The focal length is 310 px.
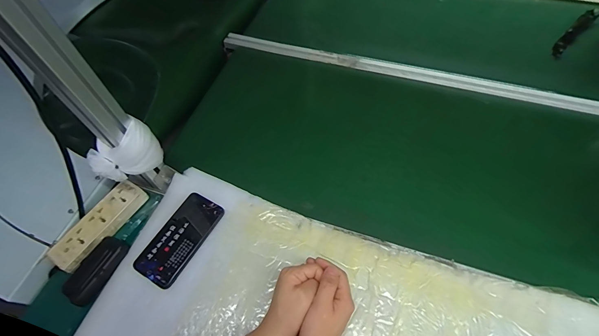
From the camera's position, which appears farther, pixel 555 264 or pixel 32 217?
pixel 32 217

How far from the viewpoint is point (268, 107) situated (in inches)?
27.85

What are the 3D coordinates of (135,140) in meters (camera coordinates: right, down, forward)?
(-0.251, -0.041, 0.481)

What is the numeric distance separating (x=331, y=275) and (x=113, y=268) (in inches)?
14.33

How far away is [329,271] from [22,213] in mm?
757

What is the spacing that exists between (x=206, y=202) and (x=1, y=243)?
35.0 cm

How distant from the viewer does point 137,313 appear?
491mm

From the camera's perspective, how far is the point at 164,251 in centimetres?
52.5

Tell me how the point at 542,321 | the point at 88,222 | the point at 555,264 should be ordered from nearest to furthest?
the point at 542,321, the point at 88,222, the point at 555,264

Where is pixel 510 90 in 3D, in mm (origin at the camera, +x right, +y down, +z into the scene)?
(473, -175, 707)

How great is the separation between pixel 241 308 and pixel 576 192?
674 mm

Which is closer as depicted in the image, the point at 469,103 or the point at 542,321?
the point at 542,321

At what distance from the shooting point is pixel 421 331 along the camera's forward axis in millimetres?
455

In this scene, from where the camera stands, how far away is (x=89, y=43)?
85.4 centimetres

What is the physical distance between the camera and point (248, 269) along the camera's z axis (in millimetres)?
515

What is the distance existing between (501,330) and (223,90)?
65.9 centimetres

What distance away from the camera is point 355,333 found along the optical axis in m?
0.459

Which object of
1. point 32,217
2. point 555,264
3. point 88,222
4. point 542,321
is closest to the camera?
point 542,321

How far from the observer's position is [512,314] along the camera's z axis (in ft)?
1.505

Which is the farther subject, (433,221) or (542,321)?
(433,221)

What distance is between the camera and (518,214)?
668mm

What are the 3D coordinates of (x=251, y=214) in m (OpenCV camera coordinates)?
(-0.086, 0.083, 0.562)

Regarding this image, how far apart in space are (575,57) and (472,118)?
1.113 feet
